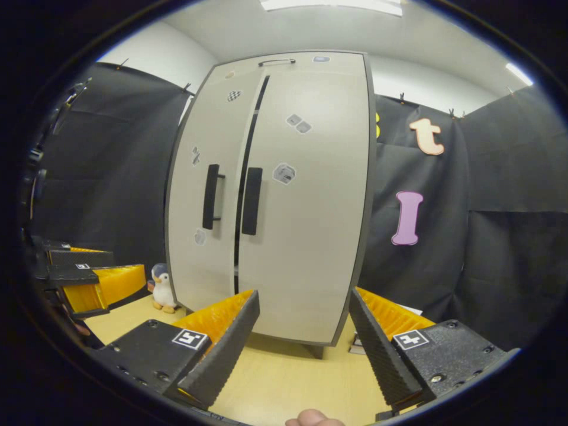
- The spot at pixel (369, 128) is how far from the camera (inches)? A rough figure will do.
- 13 inches
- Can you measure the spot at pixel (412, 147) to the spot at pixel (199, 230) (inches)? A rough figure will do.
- 37 inches
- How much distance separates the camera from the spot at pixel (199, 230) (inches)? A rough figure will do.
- 17 inches
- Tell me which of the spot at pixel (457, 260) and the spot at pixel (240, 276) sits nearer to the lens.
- the spot at pixel (240, 276)
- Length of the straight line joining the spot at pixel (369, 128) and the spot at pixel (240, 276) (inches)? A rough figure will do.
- 18 inches
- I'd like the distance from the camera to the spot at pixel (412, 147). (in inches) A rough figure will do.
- 28 inches
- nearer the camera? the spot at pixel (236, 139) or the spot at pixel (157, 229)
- the spot at pixel (236, 139)
